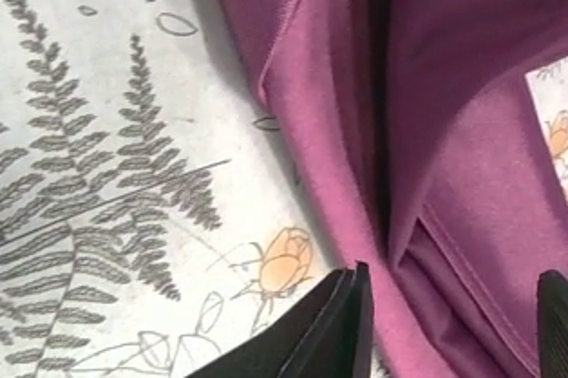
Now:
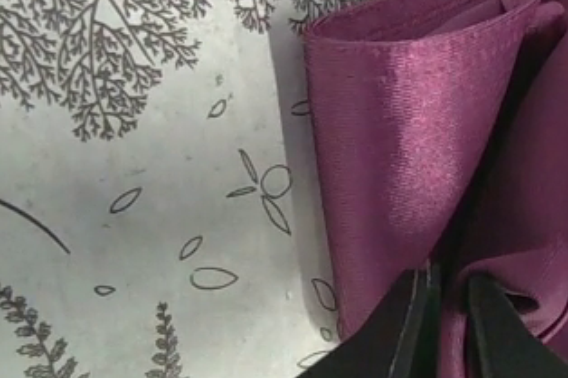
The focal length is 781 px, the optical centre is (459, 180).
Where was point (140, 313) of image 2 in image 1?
[117, 39]
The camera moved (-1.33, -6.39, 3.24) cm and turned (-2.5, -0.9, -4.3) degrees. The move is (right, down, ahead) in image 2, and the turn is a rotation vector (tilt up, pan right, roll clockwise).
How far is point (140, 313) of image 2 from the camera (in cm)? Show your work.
In image 1: (117, 39)
Lens distortion: small
Without the rotation = (117, 39) rotated by (2.5, 0.9, 4.3) degrees = (141, -20)
Disparity in y = -20 - 313 = -333 px
Pixels from centre = -20 - 180 = -200 px
Depth = (focal length × move down - pixels from centre × move ahead) / disparity = (781 × (-6.39) - (-200) × 3.24) / (-333) = (-4990.59 - (-648)) / (-333) = -4342.59 / (-333) = 13.0 cm
